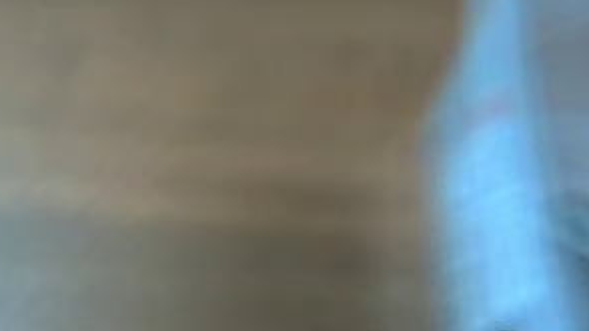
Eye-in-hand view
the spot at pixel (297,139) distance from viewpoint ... 0.323 m.
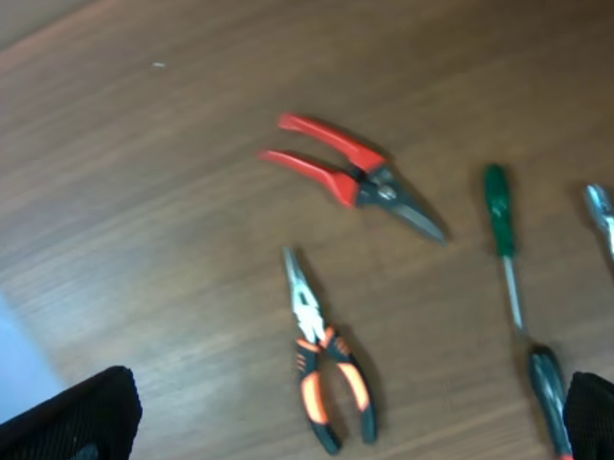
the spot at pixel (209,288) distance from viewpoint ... 0.394 m.
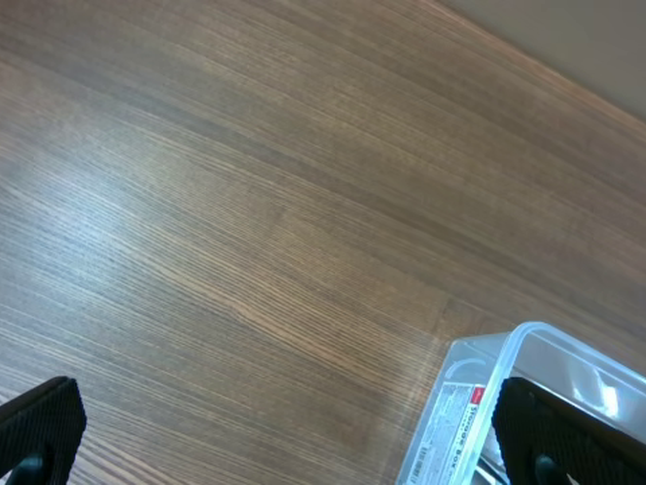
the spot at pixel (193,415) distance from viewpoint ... 0.320 m.
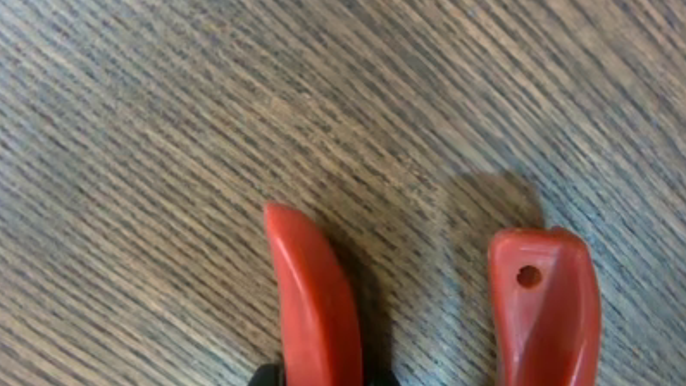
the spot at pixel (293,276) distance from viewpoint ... 0.084 m.
